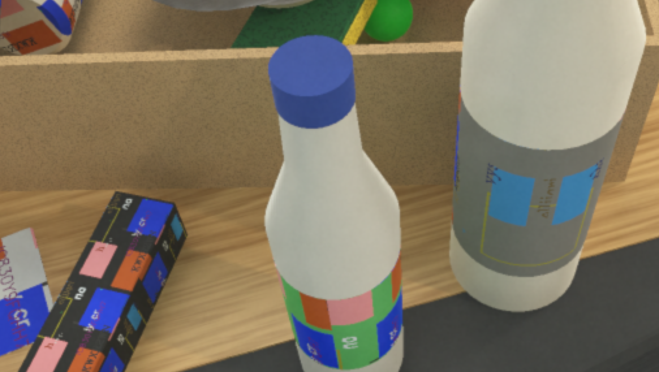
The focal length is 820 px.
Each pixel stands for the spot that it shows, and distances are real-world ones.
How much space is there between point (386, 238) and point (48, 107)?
0.825 feet

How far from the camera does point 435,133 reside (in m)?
0.496

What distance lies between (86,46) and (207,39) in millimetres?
97

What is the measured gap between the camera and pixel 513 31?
12.82 inches

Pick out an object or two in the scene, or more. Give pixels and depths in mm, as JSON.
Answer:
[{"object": "ball", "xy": [390, 14], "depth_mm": 587}, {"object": "bottle", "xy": [334, 226], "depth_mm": 331}, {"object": "card", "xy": [3, 295], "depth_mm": 513}]

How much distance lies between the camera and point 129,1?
67.1 cm

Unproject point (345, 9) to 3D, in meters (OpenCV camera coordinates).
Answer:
(0.011, -0.119, 0.554)

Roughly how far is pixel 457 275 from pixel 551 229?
9.2 centimetres

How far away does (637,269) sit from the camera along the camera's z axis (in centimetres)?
49.0

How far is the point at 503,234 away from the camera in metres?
0.418

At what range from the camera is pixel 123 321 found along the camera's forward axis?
1.513 feet

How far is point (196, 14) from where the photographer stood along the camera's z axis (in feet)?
2.146

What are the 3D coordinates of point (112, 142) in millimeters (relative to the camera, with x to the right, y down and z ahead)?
(-137, -28, 517)

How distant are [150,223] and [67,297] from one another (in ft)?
0.211

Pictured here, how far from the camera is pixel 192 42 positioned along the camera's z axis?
635 mm
